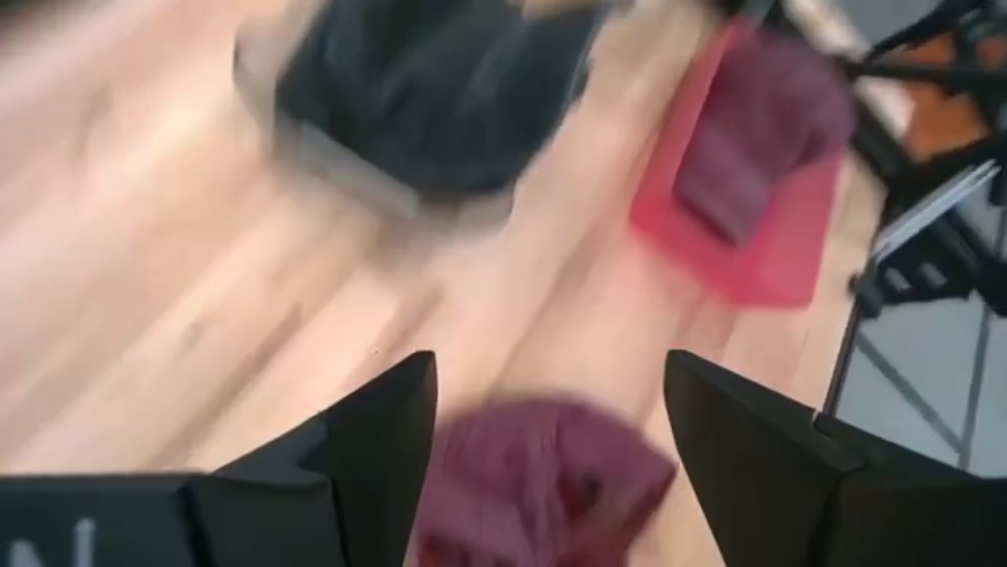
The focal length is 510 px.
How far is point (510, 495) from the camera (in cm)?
36.4
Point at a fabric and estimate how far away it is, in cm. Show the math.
Position in the image: (778, 118)
Edge pixels: (711, 86), (795, 171)
Size in the image = sqrt((795 - 711)**2 + (171 - 86)**2) = 120 px
True size ~ 10.9 cm
Depth = focal length * true size / size in the image = 510 * 10.9 / 120 = 46.3 cm
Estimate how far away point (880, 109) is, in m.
0.713
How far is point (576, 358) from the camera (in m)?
0.440
